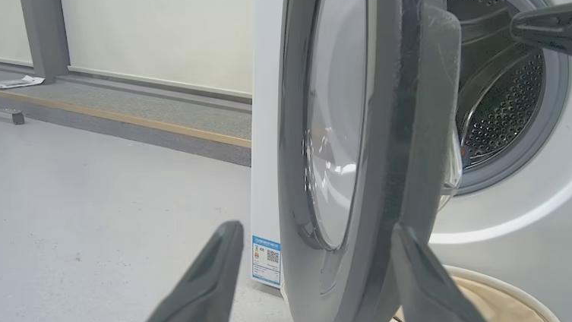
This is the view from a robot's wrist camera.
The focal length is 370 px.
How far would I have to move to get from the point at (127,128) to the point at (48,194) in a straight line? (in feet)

1.8 ft

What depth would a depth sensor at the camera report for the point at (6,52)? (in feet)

7.6 ft

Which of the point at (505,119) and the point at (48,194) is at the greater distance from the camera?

the point at (48,194)

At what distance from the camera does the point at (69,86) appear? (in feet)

7.2 ft

